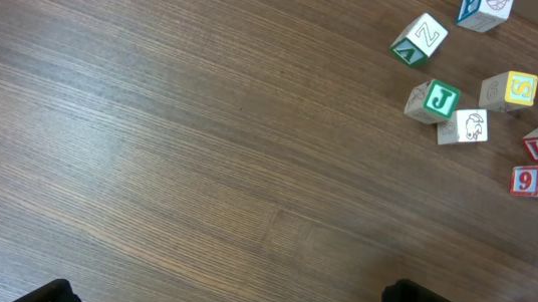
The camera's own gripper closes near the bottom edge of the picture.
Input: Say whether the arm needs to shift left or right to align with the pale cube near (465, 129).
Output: Right.
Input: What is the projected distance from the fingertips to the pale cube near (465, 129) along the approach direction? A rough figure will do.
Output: 23 centimeters.
